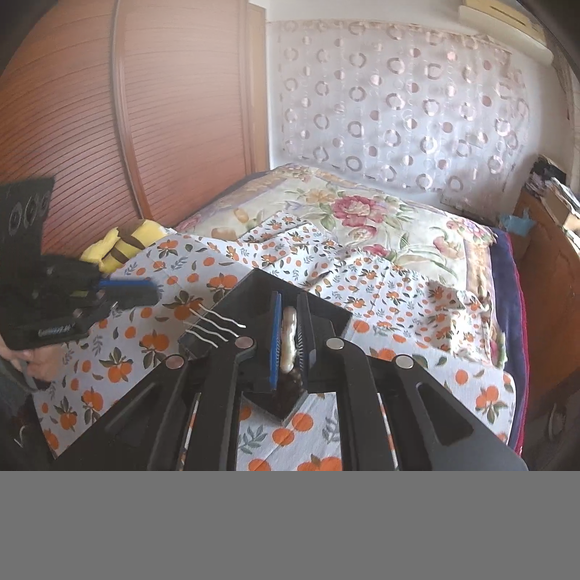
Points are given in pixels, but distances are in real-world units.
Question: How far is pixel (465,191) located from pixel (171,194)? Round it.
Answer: 210 centimeters

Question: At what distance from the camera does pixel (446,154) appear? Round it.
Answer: 137 centimeters

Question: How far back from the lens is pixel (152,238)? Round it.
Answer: 55 centimeters

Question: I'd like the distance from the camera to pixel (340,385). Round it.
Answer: 6 centimeters

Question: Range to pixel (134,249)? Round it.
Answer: 51 centimeters

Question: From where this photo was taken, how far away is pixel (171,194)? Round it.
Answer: 90 centimeters

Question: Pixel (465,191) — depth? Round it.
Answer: 140 centimeters

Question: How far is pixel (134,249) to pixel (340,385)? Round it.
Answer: 63 centimeters

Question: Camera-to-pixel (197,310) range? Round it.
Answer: 28 centimeters

